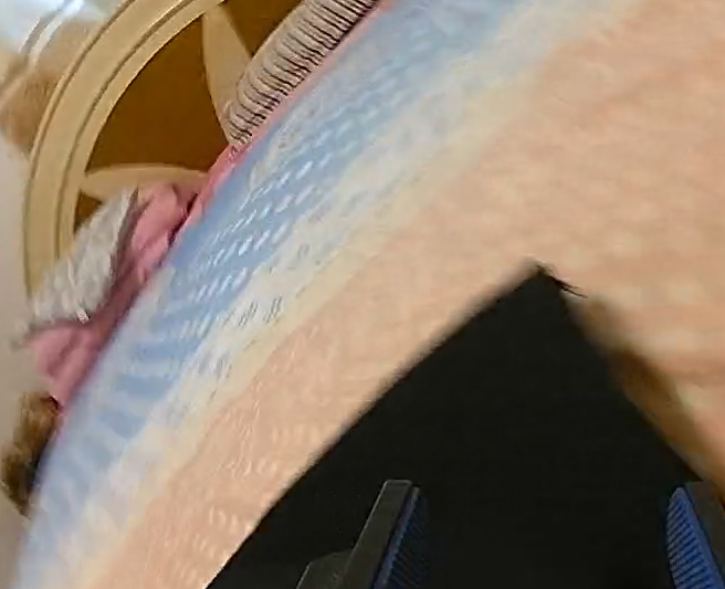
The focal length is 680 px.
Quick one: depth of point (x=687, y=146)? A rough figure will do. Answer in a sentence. It's about 9 inches away.
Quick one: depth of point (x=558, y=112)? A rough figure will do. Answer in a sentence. It's about 14 inches away.
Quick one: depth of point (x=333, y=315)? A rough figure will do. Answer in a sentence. It's about 18 inches away.
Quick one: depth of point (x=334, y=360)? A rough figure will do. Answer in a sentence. It's about 15 inches away.
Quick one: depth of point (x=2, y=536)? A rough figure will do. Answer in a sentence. It's about 79 inches away.
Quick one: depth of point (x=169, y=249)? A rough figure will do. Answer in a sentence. It's about 61 inches away.
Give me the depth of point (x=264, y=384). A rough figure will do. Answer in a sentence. I'd say 19 inches.
